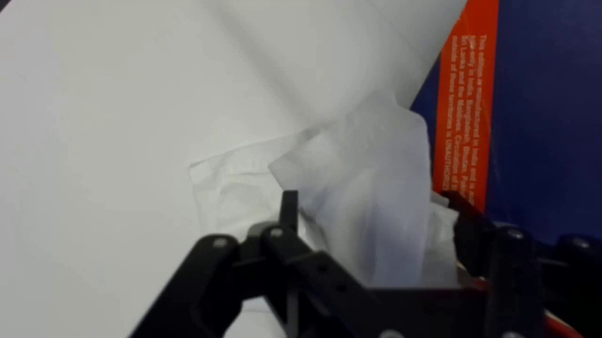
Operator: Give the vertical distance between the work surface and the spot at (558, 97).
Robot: Measured up from the work surface, the spot at (558, 97) is at 45 millimetres.
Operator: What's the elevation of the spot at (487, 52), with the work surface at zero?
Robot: The spot at (487, 52) is 44 millimetres above the work surface.
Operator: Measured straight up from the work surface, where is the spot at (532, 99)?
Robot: Relative to the work surface, the height of the spot at (532, 99) is 45 millimetres.
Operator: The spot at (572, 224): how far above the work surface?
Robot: The spot at (572, 224) is 46 millimetres above the work surface.
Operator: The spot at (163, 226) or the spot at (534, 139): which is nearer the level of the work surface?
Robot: The one that's lower is the spot at (163, 226).
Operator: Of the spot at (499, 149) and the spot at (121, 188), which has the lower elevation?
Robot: Of the spot at (499, 149) and the spot at (121, 188), the spot at (121, 188) is lower.
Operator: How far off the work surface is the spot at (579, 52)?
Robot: Relative to the work surface, the height of the spot at (579, 52) is 44 millimetres.
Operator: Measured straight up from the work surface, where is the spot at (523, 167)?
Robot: Measured up from the work surface, the spot at (523, 167) is at 45 millimetres.
